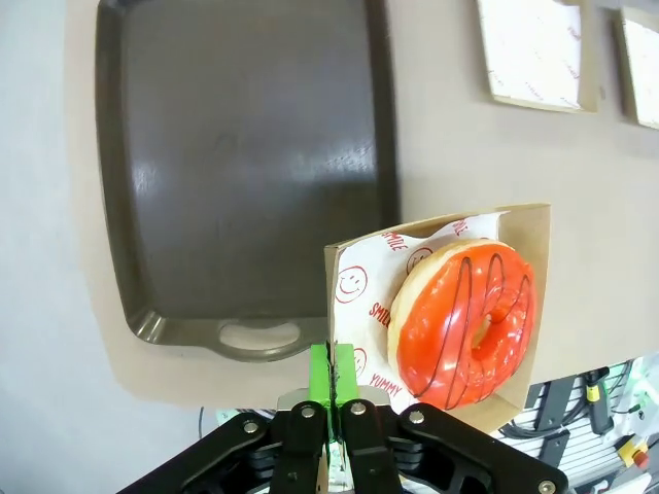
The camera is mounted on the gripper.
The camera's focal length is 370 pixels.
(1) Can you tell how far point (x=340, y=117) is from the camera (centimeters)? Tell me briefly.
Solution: Point (x=340, y=117) is at a depth of 32.4 cm.
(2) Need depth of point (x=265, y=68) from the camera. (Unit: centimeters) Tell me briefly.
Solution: The depth of point (x=265, y=68) is 31.2 cm.
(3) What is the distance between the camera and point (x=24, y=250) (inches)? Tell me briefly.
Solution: Along the camera's viewing axis, point (x=24, y=250) is 48.6 in out.
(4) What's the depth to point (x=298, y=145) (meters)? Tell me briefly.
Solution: In camera coordinates, point (x=298, y=145) has a depth of 0.331 m.
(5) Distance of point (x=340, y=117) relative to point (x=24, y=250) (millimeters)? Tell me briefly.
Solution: The distance of point (x=24, y=250) from point (x=340, y=117) is about 1624 mm.
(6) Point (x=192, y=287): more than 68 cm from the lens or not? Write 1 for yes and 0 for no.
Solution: 0
